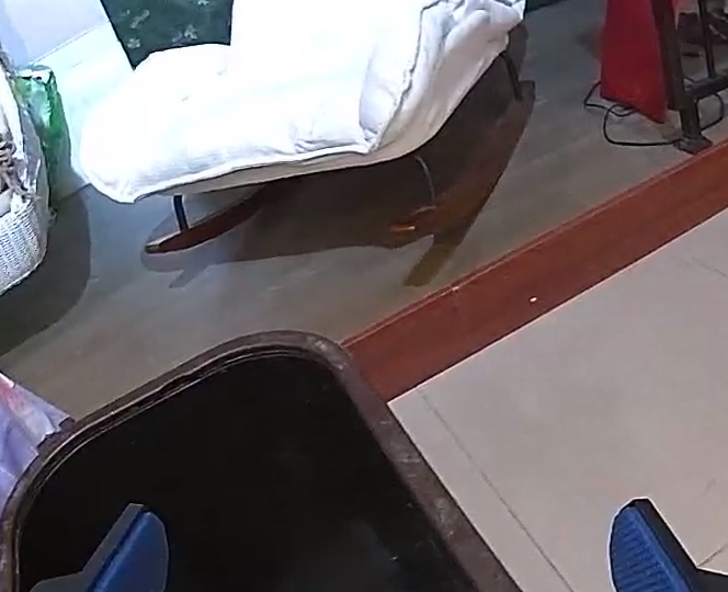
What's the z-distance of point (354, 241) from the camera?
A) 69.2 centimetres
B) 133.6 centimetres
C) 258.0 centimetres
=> B
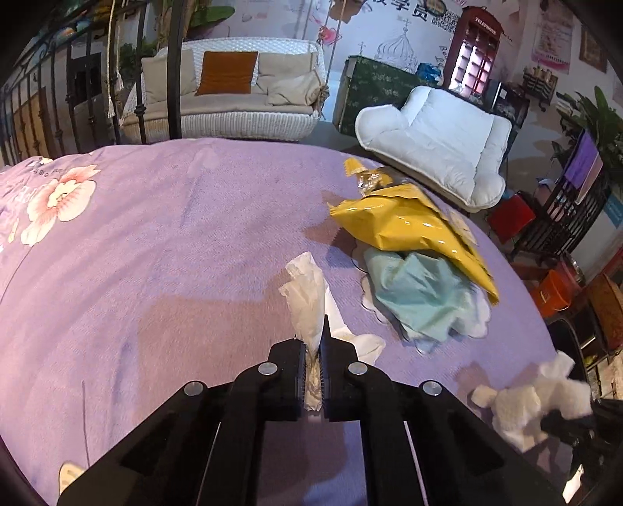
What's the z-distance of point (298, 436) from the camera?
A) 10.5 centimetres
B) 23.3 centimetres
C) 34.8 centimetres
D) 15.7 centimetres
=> A
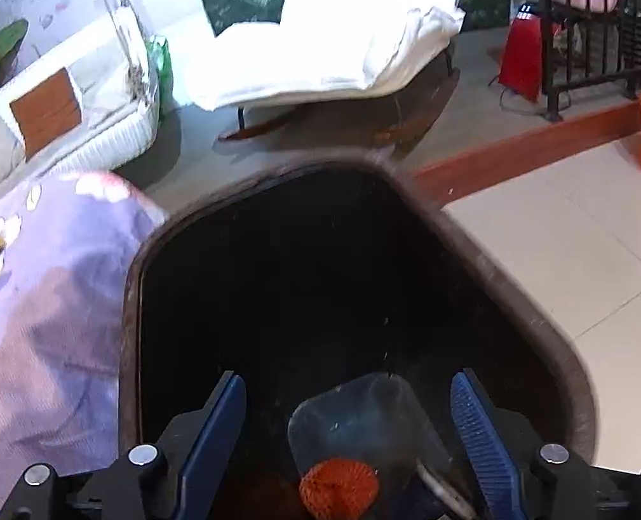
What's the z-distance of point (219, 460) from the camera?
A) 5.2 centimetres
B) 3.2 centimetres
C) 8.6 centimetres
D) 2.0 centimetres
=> C
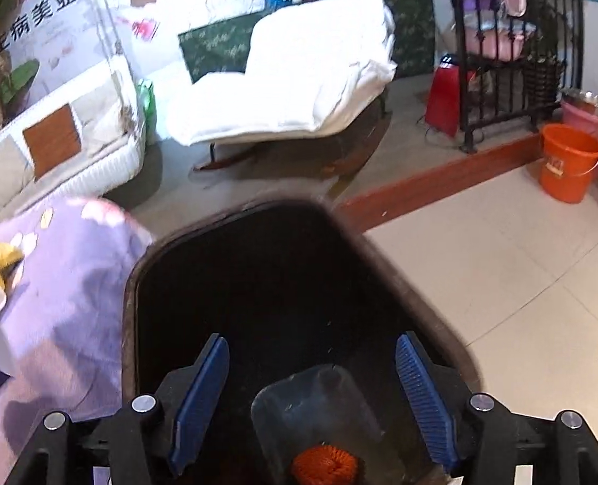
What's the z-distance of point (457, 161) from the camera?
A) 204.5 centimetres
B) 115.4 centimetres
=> B
